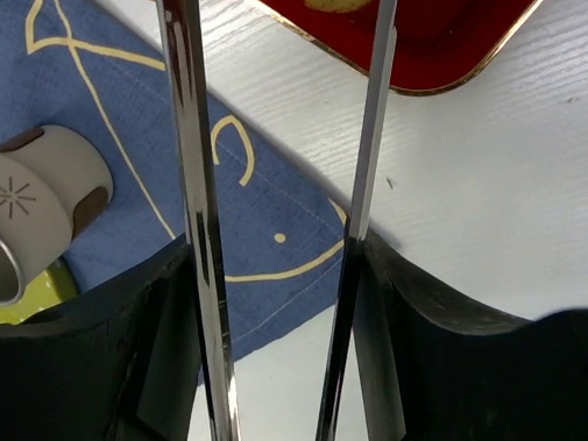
Q1. Image-frame direction for moving the green dotted plate at (52,286) into line with the gripper: left or right?
Options: right | left
A1. right

Q2. Which direction on screen, down or up, brings the blue cloth at (4,71) to the green dotted plate at (52,286)?
Options: down | up
A2. down

Q3. Is the claw hovering to the right of the blue cloth at (4,71)?
Options: No | Yes
A3. Yes

Q4. If the gripper moves 160 mm straight forward, do its fingertips undershoot the position level with the green dotted plate at (52,286)?
Options: Yes | No
A4. No

